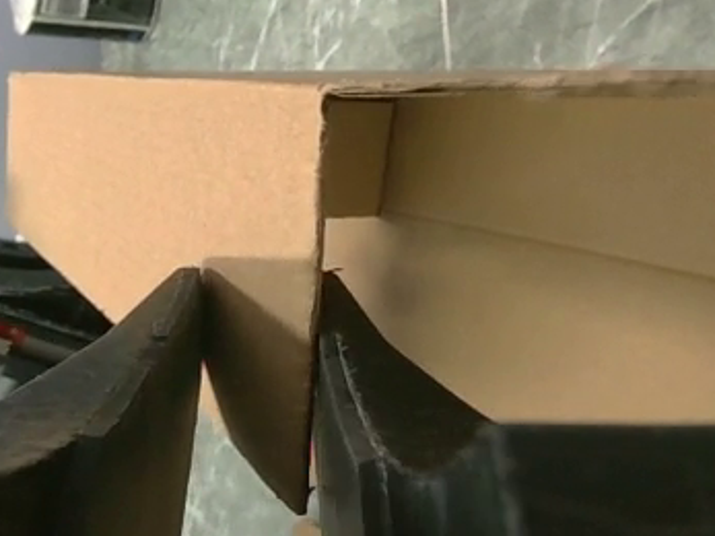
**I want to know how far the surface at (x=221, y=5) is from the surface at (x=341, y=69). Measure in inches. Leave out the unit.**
6.5

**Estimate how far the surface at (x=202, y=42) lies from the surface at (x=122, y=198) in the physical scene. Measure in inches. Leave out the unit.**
16.7

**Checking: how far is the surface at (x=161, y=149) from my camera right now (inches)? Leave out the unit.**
6.5

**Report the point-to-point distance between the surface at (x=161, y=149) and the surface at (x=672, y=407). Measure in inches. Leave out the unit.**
7.9

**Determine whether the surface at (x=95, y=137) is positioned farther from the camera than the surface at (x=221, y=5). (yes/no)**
no

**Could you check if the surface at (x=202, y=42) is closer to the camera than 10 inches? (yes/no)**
no

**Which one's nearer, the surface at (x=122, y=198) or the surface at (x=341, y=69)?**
surface at (x=122, y=198)

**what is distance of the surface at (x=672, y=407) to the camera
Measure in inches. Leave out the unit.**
11.2

